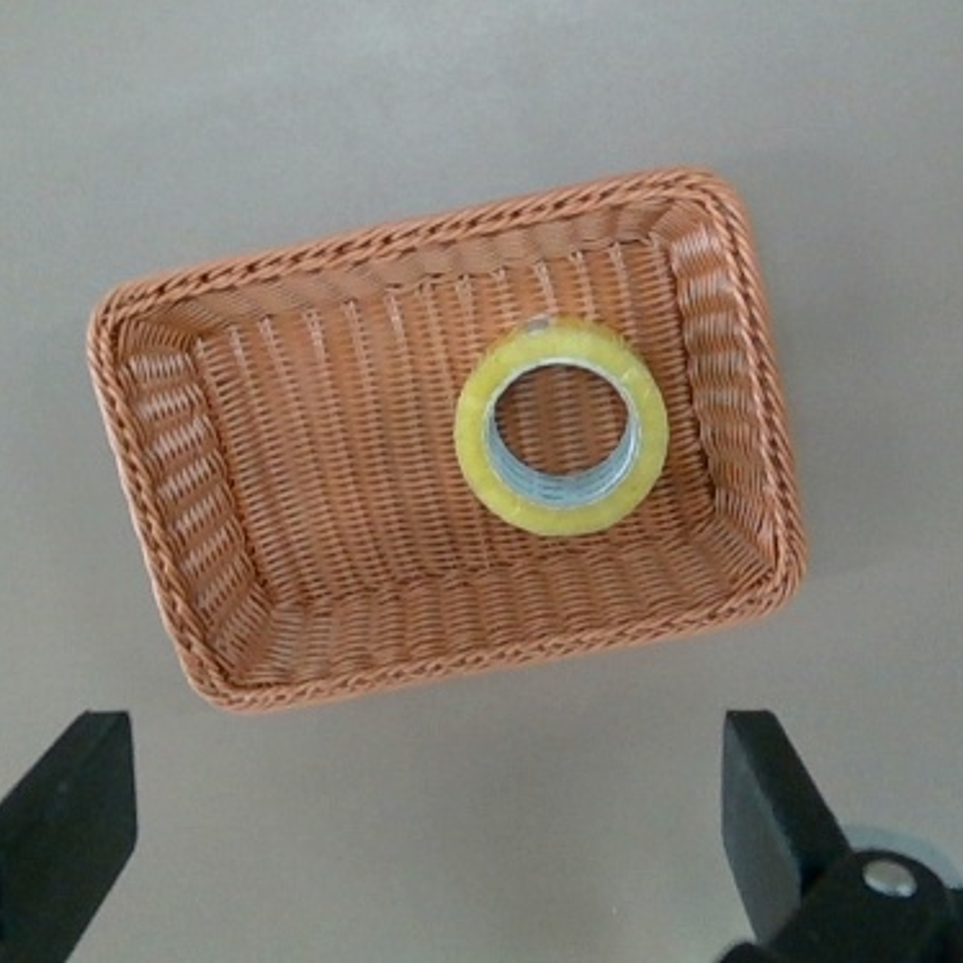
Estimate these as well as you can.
### Placing ten identical items end to end, which would make the shorter row: ten of the brown basket located at <276, 390> or the tape?
the tape

### Would the claim that the brown basket located at <276, 390> is smaller than the tape be incorrect for the real objects?
yes

